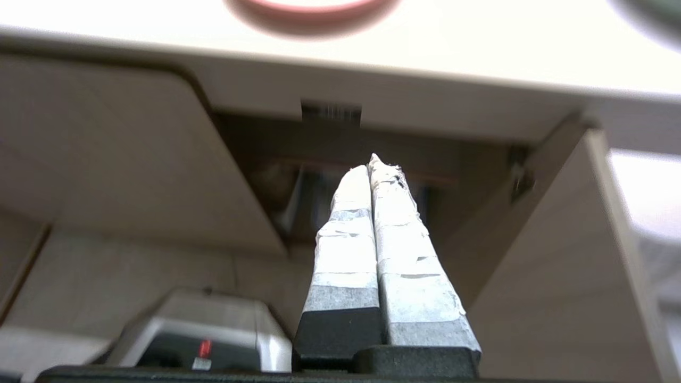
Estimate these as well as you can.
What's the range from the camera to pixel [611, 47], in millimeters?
I'd estimate 304 mm.
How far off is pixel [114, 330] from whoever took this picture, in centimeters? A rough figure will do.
It's about 112 cm away.
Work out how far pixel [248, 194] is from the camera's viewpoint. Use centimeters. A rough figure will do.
Roughly 62 cm from the viewpoint.
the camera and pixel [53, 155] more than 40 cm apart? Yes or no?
yes
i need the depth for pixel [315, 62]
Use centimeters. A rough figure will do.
It's roughly 30 cm from the lens.
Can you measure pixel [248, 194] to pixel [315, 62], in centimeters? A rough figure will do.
Around 37 cm.
